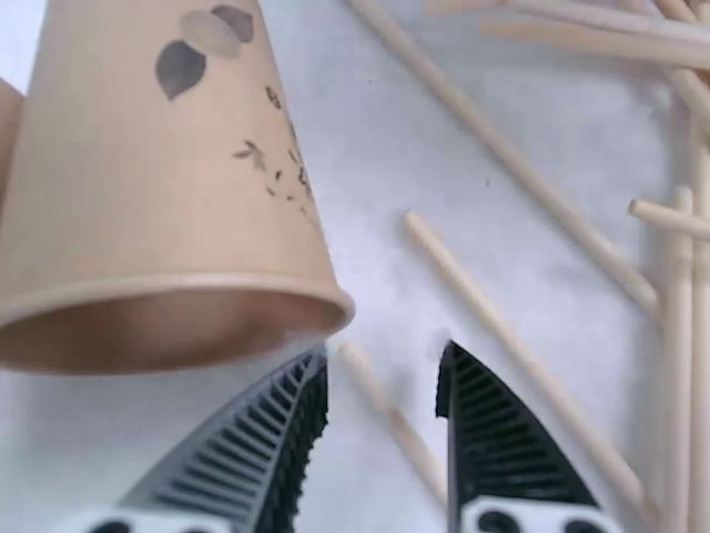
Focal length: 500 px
- Of the cup at (165, 190) and the chopstick at (392, 421), which one is farther from the camera?
= chopstick
- Of the spot at (159, 117) and the spot at (402, 327), which one is farther from the camera?
= spot at (402, 327)
- Can you tell how far the spot at (689, 388) is from the camera? In cm, please. Digits only.
= 13.5
